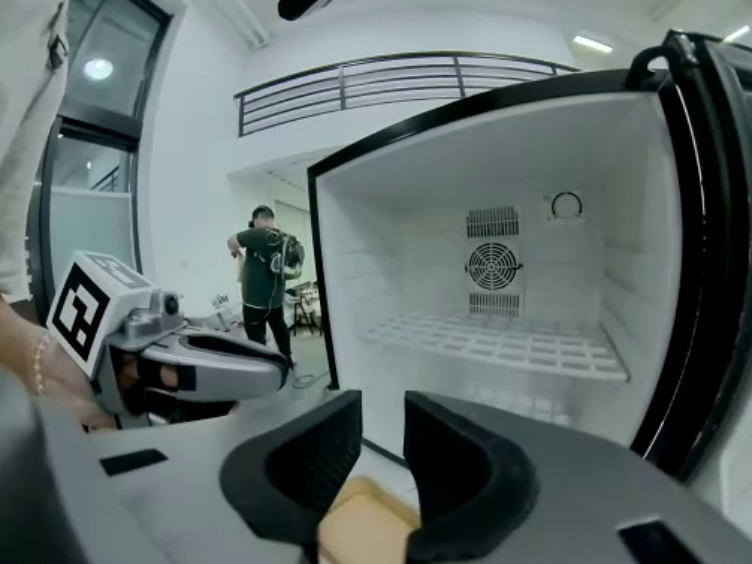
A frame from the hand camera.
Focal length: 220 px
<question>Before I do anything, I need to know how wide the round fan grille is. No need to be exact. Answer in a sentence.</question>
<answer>The span of the round fan grille from edge to edge is 8cm.</answer>
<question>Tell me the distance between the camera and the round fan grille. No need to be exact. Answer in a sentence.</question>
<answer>Along the camera's viewing axis, the round fan grille is 36cm out.</answer>
